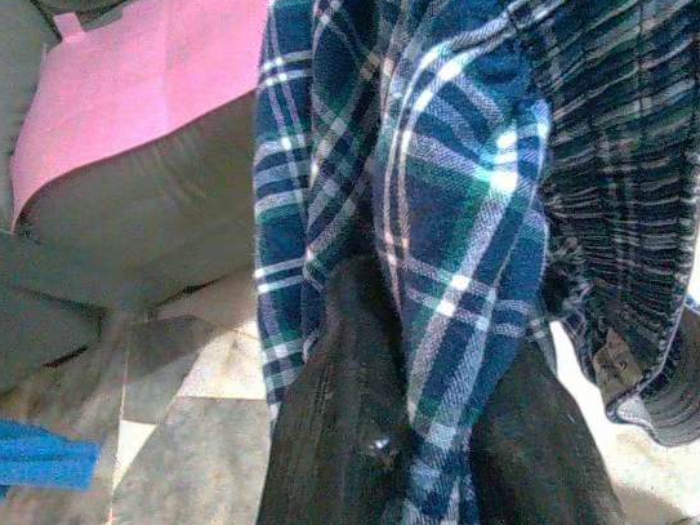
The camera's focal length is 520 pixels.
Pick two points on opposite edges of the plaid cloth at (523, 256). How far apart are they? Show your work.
Real size ≈ 8.6 cm
Endpoints: (256, 260), (691, 254)
Apparent size = √((691 − 256)² + (260 − 254)²) = 435 px
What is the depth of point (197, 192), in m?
0.751
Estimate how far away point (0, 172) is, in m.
0.749
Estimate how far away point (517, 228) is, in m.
0.060
